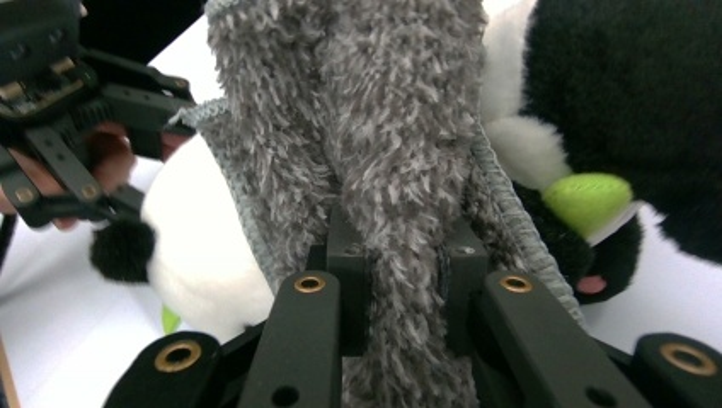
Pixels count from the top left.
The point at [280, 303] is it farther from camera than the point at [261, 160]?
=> no
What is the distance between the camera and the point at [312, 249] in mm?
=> 91
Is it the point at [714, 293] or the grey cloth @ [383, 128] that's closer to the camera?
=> grey cloth @ [383, 128]
